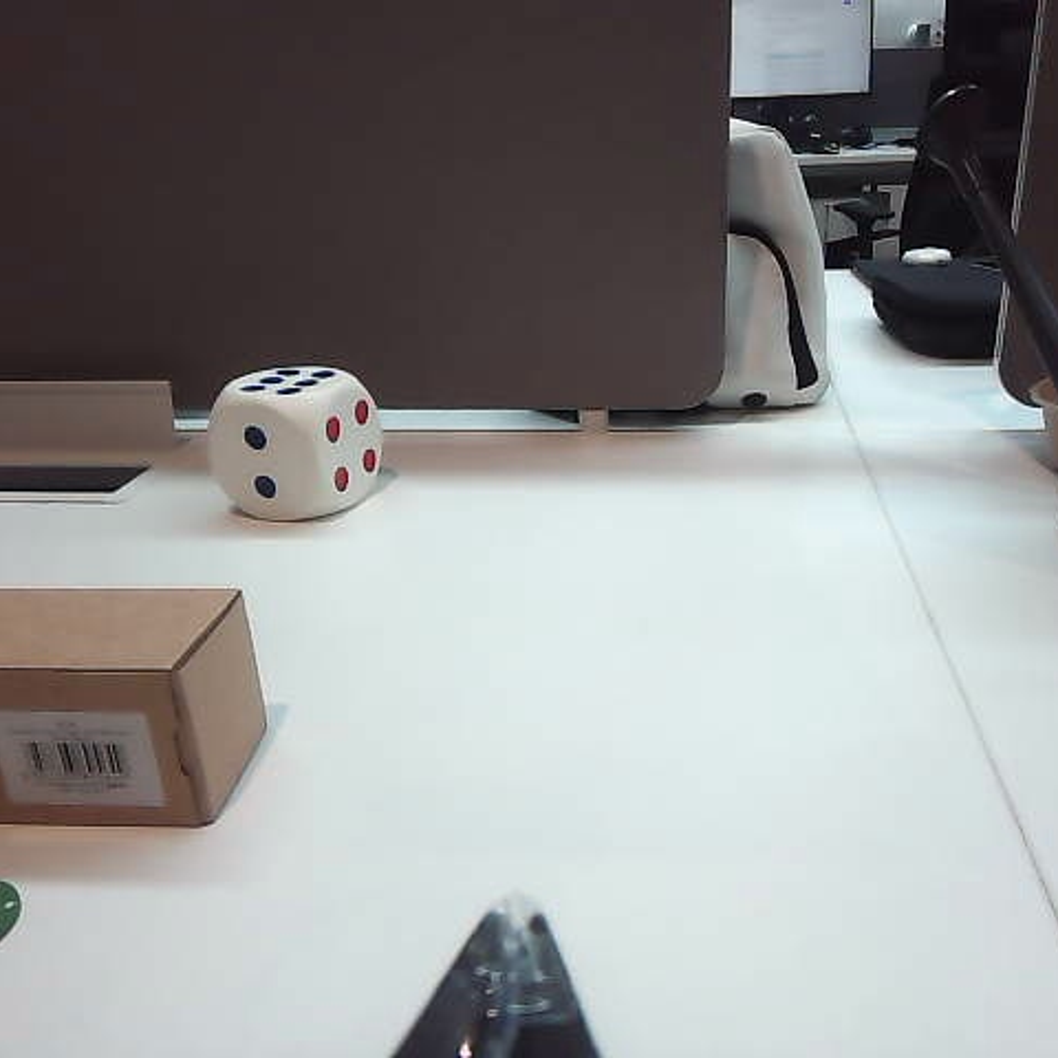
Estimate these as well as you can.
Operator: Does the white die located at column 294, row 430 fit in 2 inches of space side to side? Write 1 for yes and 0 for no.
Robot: 0
